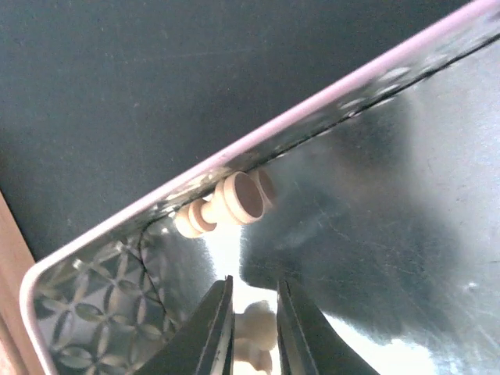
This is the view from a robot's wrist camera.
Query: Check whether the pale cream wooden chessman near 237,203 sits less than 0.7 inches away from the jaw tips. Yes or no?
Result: no
